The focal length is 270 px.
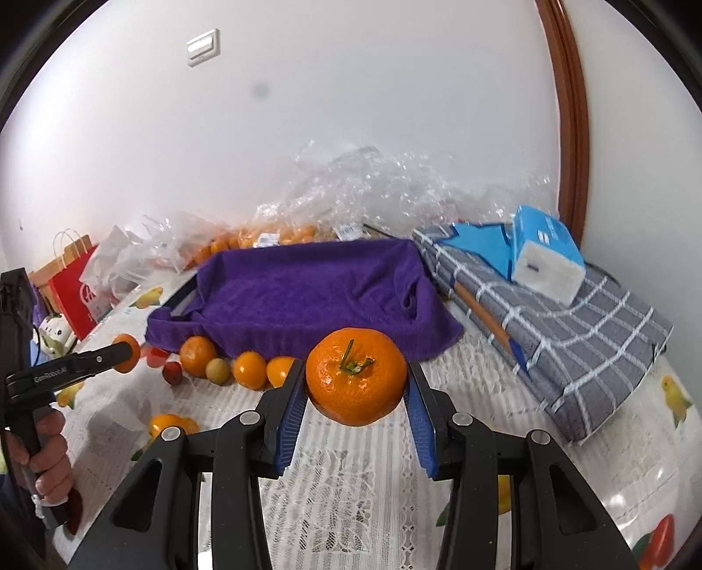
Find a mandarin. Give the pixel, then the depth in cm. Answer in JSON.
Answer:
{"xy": [356, 395], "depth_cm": 9.3}

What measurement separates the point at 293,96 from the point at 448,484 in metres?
0.63

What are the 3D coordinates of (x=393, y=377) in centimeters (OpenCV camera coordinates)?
(1.4, 3.0, 9.8)

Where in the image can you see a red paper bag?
[75, 298]

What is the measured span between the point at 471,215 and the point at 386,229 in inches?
6.73

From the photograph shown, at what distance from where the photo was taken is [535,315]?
0.21 meters

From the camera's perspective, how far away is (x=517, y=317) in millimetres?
198

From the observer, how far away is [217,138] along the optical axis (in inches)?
18.56

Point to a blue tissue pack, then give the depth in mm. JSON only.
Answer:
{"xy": [549, 259], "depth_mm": 238}

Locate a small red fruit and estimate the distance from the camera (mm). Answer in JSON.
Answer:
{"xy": [172, 373], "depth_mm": 220}

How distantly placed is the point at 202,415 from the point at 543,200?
0.69 m

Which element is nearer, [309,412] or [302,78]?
[309,412]

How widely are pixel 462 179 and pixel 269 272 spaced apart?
1.334 ft

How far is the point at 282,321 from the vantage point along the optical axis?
0.30m

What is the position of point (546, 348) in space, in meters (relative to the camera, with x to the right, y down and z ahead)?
(0.145, 0.038, 0.166)

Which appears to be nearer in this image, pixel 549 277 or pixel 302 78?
pixel 549 277

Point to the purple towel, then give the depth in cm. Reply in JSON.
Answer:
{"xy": [307, 290], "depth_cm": 35.0}

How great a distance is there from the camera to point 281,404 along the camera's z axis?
8.3cm

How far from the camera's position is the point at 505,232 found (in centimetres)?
37.7

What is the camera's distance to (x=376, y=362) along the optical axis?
0.10 metres

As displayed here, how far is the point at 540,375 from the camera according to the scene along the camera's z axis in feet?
0.55

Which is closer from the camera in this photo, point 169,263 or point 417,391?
point 417,391
